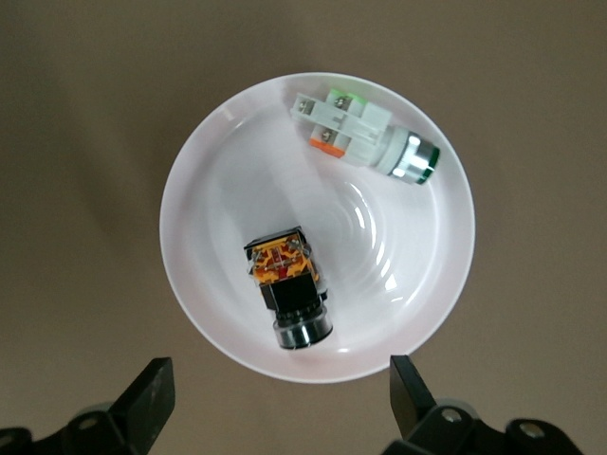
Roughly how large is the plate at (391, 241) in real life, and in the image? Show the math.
Real span ~ 18.4 cm
Opposite edges: (160, 227), (473, 227)
Span in the image = 473 - 160 = 313 px
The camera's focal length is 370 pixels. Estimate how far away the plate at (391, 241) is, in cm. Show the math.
Depth = focal length * real span / span in the image = 370 * 18.4 / 313 = 21.8 cm
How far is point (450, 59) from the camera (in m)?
0.215
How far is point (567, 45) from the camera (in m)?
0.212
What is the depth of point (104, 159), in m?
0.229
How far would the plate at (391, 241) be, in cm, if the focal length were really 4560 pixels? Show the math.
Depth = focal length * real span / span in the image = 4560 * 18.4 / 313 = 268.1 cm
